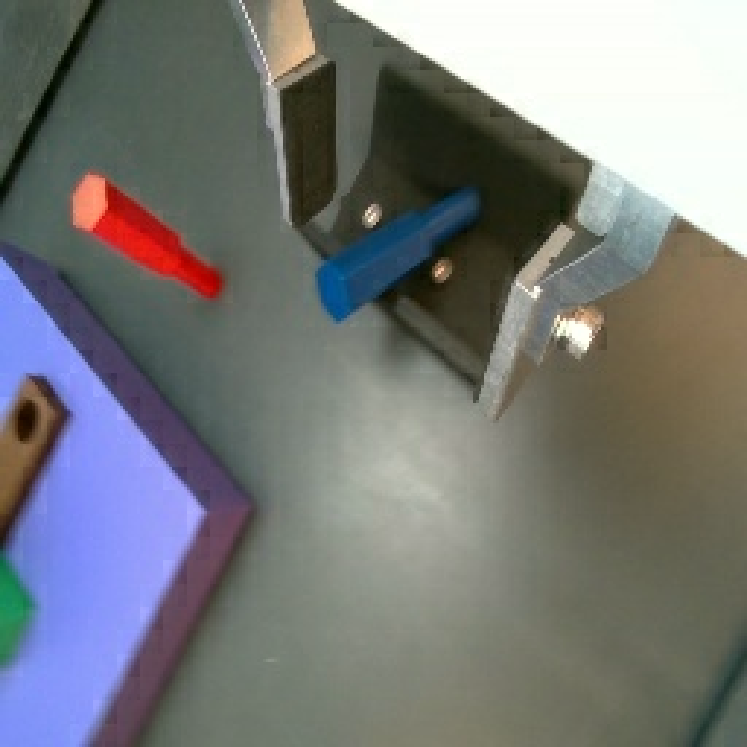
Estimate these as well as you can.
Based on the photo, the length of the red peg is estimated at 9.6 centimetres.
